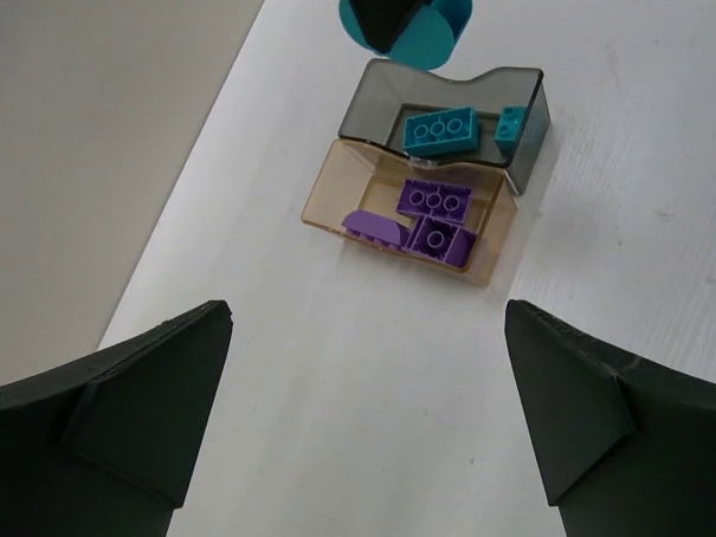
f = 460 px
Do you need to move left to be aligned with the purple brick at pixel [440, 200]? No
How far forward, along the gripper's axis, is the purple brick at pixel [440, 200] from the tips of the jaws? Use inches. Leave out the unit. 7.8
